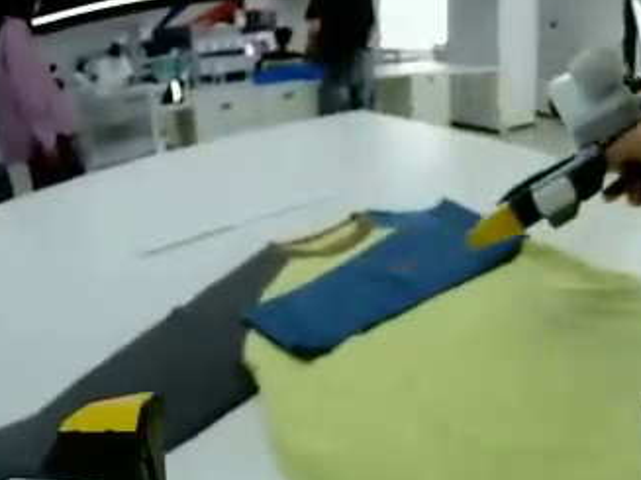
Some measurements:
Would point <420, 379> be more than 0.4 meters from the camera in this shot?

No

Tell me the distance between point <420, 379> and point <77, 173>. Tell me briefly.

Close to 1.82 meters.

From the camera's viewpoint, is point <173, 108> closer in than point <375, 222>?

No

